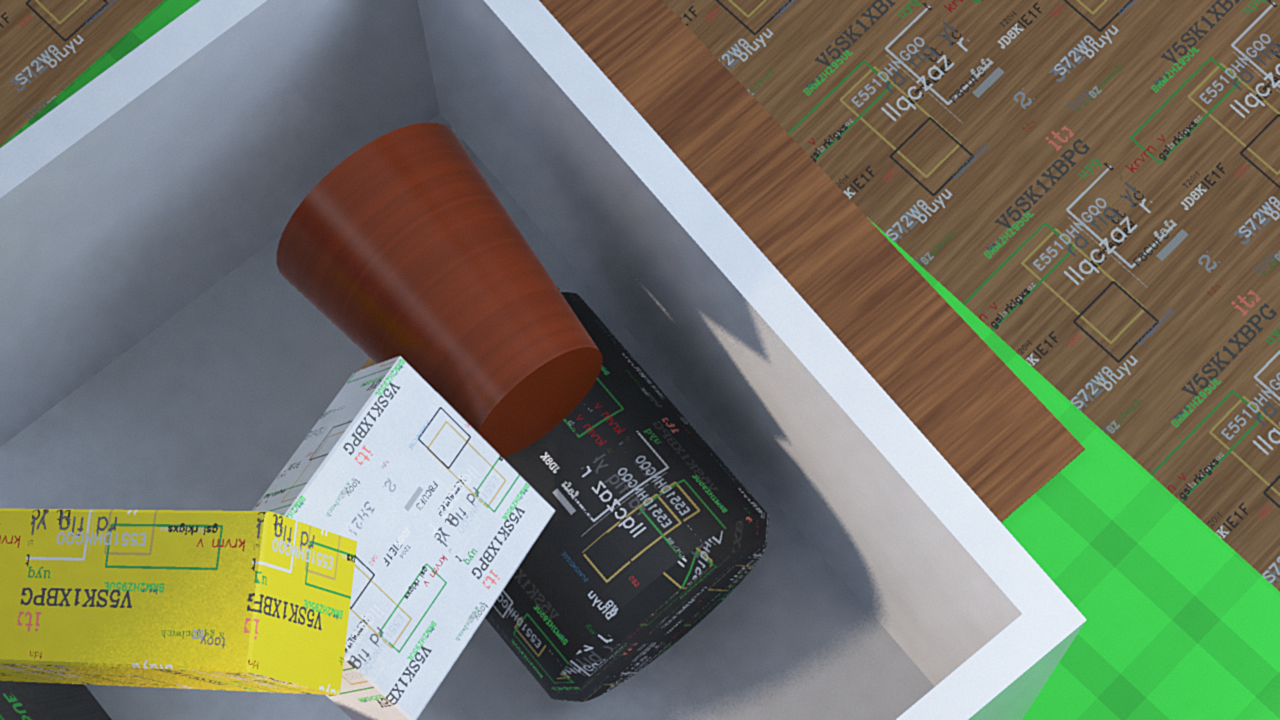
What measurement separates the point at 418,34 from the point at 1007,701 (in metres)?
0.292

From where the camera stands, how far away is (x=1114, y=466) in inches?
39.42

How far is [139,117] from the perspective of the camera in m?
0.871

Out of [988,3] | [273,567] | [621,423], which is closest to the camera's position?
[273,567]

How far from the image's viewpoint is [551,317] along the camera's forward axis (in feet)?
2.840

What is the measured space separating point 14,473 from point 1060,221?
1.055 metres

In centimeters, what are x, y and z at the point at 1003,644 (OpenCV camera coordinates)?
(9.9, 7.7, 81.0)

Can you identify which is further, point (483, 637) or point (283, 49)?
point (483, 637)

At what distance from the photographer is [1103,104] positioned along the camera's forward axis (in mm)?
1953

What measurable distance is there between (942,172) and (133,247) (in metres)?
1.061

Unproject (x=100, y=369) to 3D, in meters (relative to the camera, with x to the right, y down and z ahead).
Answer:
(-0.182, 0.003, 1.008)

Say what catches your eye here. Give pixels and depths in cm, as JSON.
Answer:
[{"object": "box", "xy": [408, 531], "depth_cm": 83.9}]

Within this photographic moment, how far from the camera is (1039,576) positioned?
815 millimetres

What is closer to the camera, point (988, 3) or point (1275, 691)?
point (1275, 691)

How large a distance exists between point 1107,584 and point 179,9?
1.244ft

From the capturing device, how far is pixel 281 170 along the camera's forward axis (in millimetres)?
978

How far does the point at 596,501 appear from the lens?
2.962ft

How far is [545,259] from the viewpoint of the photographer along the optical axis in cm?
101.9
